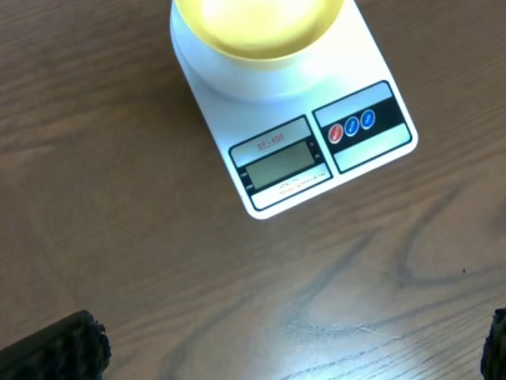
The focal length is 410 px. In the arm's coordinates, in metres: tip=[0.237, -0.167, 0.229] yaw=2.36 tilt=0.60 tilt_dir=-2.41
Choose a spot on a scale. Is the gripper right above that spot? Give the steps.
Scale: at (309, 119)
Where the gripper would land: (284, 281)
Gap right in the picture ≈ 0.017 m
Gap up in the picture ≈ 0.129 m
Picture right, in the arm's axes = (cos(yaw), sin(yaw)) = (cos(2.36), sin(2.36)) = (-0.710, 0.704)
Picture up, in the arm's axes = (-sin(yaw), cos(yaw)) = (-0.704, -0.710)
Move = gap right · picture right + gap up · picture up = 0.017 · (-0.710, 0.704) + 0.129 · (-0.704, -0.710) = (-0.103, -0.080) m
Goal = tip + move = (0.237, -0.167) + (-0.103, -0.080) = (0.134, -0.247) m
Length of the move = √((-0.103)² + (-0.080)²) = 0.130 m
Lined up (within 0.02 m)? 0.130 ≥ 0.02, so no
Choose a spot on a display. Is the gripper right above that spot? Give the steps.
Display: at (291, 159)
Where the gripper would land: (284, 281)
Gap right in the picture ≈ 0.004 m
Gap up in the picture ≈ 0.097 m
Picture right, in the arm's axes = (cos(yaw), sin(yaw)) = (cos(2.36), sin(2.36)) = (-0.710, 0.704)
Picture up, in the arm's axes = (-sin(yaw), cos(yaw)) = (-0.704, -0.710)
Move = gap right · picture right + gap up · picture up = 0.004 · (-0.710, 0.704) + 0.097 · (-0.704, -0.710) = (-0.071, -0.066) m
Goal = tip + move = (0.237, -0.167) + (-0.071, -0.066) = (0.166, -0.233) m
Length of the move = √((-0.071)² + (-0.066)²) = 0.097 m
Lined up (within 0.02 m)? 0.097 ≥ 0.02, so no
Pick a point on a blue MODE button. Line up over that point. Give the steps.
Blue MODE button: at (369, 118)
Where the gripper would land: (284, 281)
Gap right in the picture ≈ 0.066 m
Gap up in the picture ≈ 0.131 m
Picture right, in the arm's axes = (cos(yaw), sin(yaw)) = (cos(2.36), sin(2.36)) = (-0.710, 0.704)
Picture up, in the arm's axes = (-sin(yaw), cos(yaw)) = (-0.704, -0.710)
Move = gap right · picture right + gap up · picture up = 0.066 · (-0.710, 0.704) + 0.131 · (-0.704, -0.710) = (-0.139, -0.047) m
Goal = tip + move = (0.237, -0.167) + (-0.139, -0.047) = (0.098, -0.214) m
Length of the move = √((-0.139)² + (-0.047)²) = 0.147 m
Lined up before the move (within 0.02 m)? 0.147 ≥ 0.02, so no
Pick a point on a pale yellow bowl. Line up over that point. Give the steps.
Pale yellow bowl: at (259, 15)
Where the gripper would land: (284, 281)
Gap right in the picture ≈ -0.024 m
Gap up in the picture ≈ 0.202 m
Picture right, in the arm's axes = (cos(yaw), sin(yaw)) = (cos(2.36), sin(2.36)) = (-0.710, 0.704)
Picture up, in the arm's axes = (-sin(yaw), cos(yaw)) = (-0.704, -0.710)
Move = gap right · picture right + gap up · picture up = -0.024 · (-0.710, 0.704) + 0.202 · (-0.704, -0.710) = (-0.125, -0.160) m
Goal = tip + move = (0.237, -0.167) + (-0.125, -0.160) = (0.112, -0.327) m
Length of the move = √((-0.125)² + (-0.160)²) = 0.203 m
Lined up before the move (within 0.02 m)? 0.203 ≥ 0.02, so no
